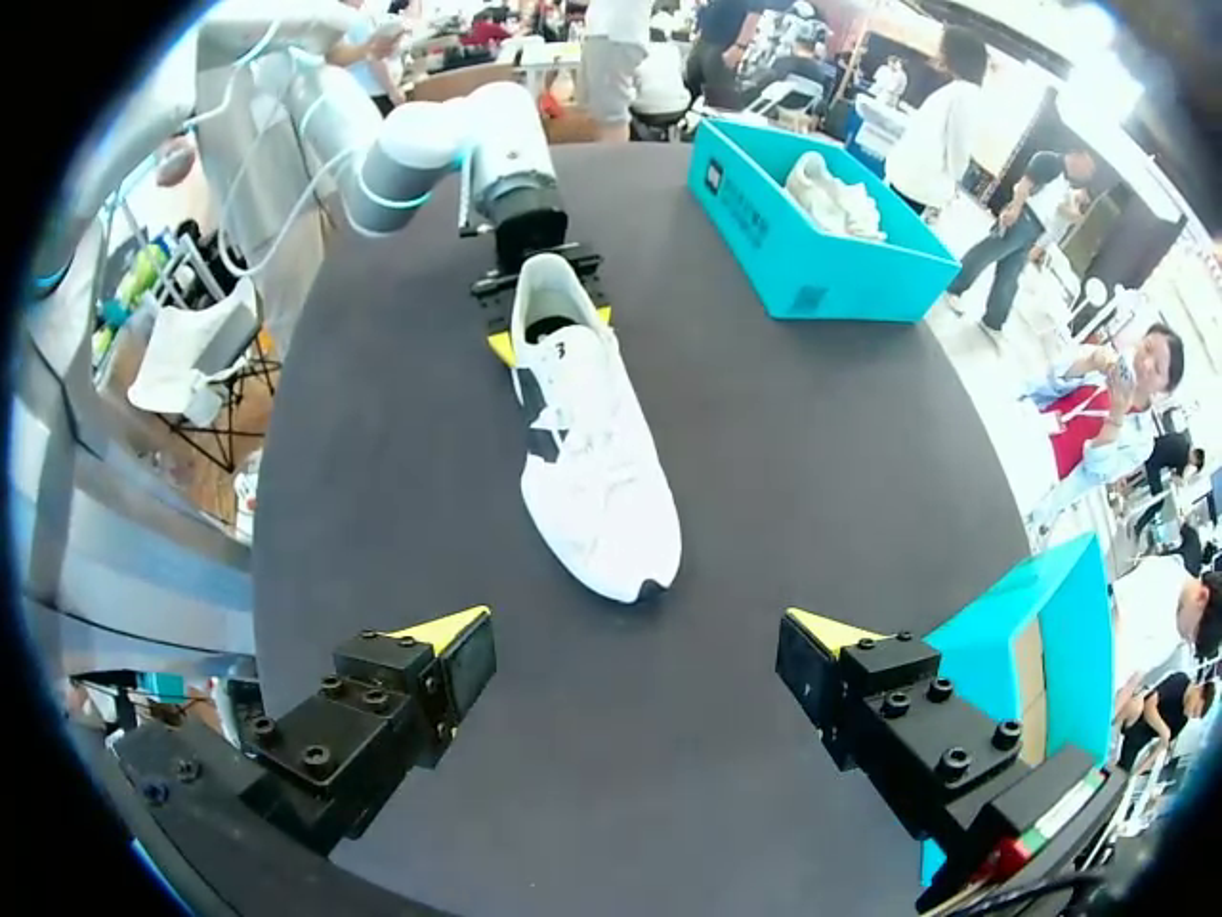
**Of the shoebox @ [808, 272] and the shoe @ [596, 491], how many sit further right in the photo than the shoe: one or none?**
One.

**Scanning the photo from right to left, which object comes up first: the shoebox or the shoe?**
The shoebox.

